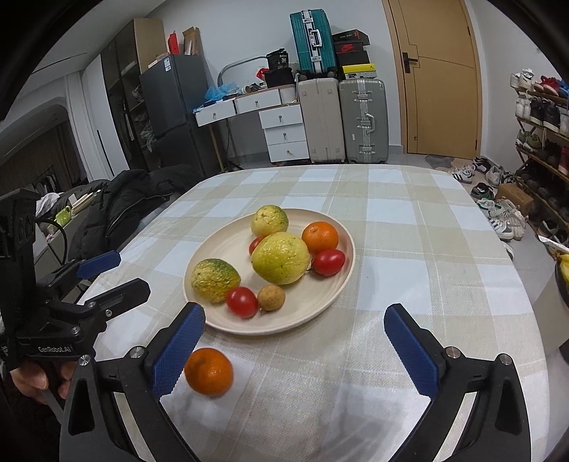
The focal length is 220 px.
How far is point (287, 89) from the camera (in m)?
1.40
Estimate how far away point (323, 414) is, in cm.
12.5
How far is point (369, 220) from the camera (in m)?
0.31
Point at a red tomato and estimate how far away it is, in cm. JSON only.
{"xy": [242, 302], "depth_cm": 19.2}
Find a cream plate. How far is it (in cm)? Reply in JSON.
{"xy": [309, 295], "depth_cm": 21.6}
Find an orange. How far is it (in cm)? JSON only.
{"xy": [208, 371], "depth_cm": 13.5}
